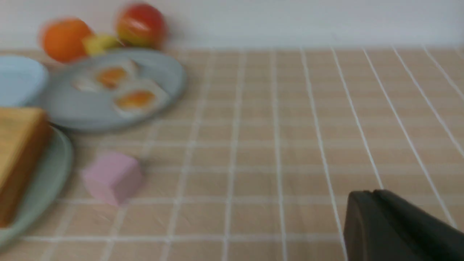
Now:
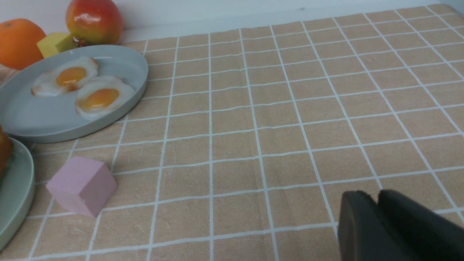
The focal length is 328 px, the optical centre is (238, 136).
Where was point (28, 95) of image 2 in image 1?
[70, 88]
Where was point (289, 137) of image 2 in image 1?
[309, 155]
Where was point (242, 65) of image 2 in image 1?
[271, 83]
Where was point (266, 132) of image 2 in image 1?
[287, 146]
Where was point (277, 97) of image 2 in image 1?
[301, 116]
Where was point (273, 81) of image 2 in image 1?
[298, 101]
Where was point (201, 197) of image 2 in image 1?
[219, 200]
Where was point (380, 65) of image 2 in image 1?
[403, 97]
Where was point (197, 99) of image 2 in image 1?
[225, 110]
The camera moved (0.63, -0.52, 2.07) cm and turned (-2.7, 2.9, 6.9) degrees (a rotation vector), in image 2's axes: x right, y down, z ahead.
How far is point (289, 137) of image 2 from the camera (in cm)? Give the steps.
Same point in image 1: (309, 155)
Lens distortion: small
With the camera's turn undone = (309, 155) rotated by (2.7, -2.9, -6.9) degrees = (293, 132)
Shift in y = 132 - 137 = -5 px, too small to triangulate
Depth by eye ~ 33.1 cm
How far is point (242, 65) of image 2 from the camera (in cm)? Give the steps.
Same point in image 1: (271, 83)
Lens distortion: small
With the camera's turn undone = (271, 83) rotated by (2.7, -2.9, -6.9) degrees = (247, 65)
Shift in x = 247 - 242 = 5 px, too small to triangulate
Depth by eye ~ 43.6 cm
